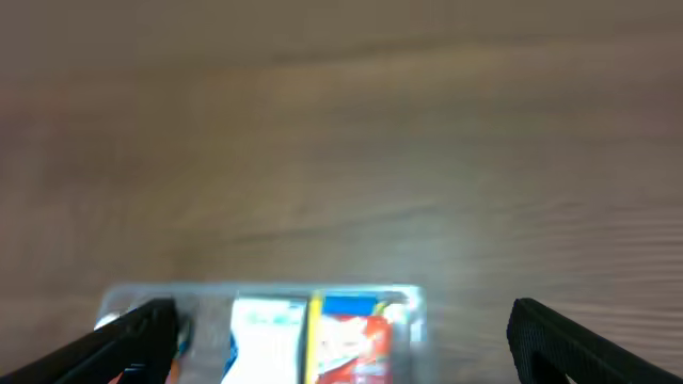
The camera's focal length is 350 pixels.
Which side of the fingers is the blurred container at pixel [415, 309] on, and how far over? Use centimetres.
right by 8.5

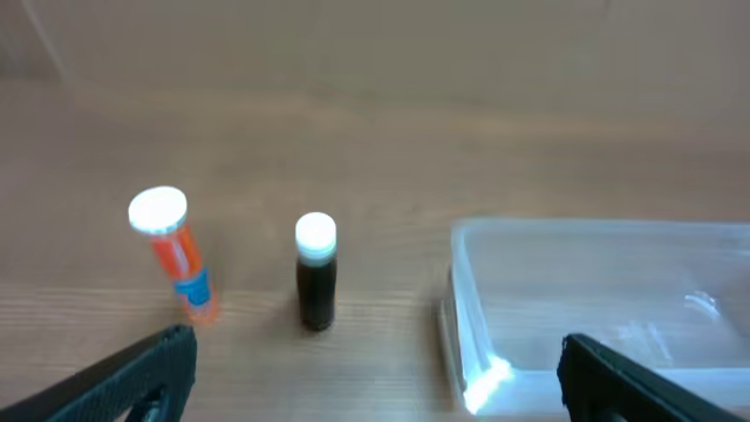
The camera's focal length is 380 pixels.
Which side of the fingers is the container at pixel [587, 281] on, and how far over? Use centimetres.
right by 21.5

